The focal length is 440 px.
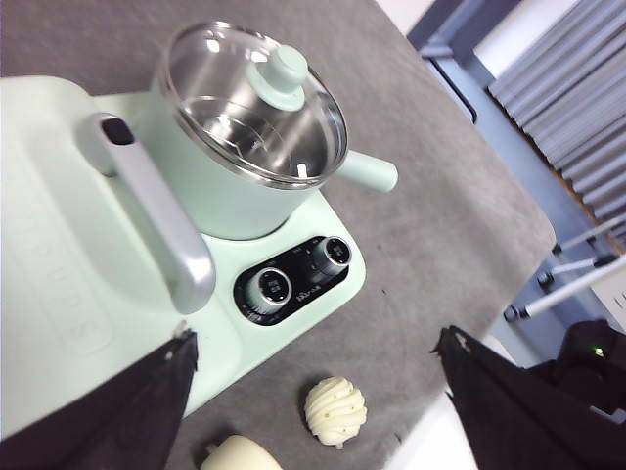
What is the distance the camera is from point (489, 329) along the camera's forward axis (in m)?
0.601

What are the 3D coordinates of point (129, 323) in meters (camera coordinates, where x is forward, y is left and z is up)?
(0.263, 0.113, -0.052)

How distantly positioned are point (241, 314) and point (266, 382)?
0.082m

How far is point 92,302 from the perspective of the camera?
258 mm

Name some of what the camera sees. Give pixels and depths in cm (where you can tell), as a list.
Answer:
- small steamer (225,186): 31.5 cm
- smooth cream roll (241,456)

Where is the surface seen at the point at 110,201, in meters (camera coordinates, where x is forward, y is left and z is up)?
(0.294, 0.139, 0.023)

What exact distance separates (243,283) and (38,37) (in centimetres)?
32.8

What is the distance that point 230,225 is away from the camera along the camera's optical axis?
355mm

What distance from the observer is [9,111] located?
0.288 m

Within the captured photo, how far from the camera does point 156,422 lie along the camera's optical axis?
99mm

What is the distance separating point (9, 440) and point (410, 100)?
0.822 metres

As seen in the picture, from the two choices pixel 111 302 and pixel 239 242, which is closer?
pixel 111 302

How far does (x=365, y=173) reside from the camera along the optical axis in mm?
430

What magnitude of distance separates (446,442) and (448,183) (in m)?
0.415

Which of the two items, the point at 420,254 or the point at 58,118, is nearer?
the point at 58,118

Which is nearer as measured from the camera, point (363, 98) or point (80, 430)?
point (80, 430)

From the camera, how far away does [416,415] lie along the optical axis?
46.3 cm

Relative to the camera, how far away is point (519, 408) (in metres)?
0.081
